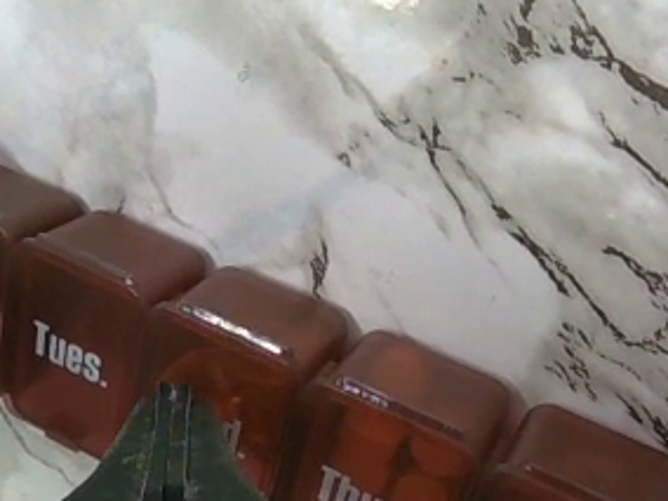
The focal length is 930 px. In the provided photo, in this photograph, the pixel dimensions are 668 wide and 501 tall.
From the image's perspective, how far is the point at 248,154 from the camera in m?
0.156

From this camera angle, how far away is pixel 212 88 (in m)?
0.155

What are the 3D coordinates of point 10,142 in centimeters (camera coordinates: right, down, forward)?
(-6.4, -2.1, 17.7)

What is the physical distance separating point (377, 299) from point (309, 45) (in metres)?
0.043

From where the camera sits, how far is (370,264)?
0.154 meters

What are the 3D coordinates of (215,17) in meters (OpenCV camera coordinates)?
(-0.019, -0.038, 0.150)

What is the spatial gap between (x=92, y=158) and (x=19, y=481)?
9.1 cm

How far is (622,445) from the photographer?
5.53 inches

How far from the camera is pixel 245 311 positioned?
149 millimetres

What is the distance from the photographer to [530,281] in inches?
5.68

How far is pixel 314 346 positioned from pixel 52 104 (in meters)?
0.069

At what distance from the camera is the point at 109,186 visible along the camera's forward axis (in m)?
0.171

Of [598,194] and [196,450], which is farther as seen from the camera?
[598,194]

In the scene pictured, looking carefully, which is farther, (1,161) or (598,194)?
(1,161)

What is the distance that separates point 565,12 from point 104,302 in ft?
0.269

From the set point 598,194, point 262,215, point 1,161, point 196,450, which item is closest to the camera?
point 196,450

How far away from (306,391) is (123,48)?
0.068 meters

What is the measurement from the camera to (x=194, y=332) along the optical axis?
14.5cm

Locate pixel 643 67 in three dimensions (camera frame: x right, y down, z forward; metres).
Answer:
(0.040, -0.024, 0.128)

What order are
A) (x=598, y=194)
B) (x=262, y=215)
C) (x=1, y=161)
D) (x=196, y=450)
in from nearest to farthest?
(x=196, y=450), (x=598, y=194), (x=262, y=215), (x=1, y=161)

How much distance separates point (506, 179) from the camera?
14.0 cm

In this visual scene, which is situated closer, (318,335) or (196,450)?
(196,450)

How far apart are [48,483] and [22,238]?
0.260 feet
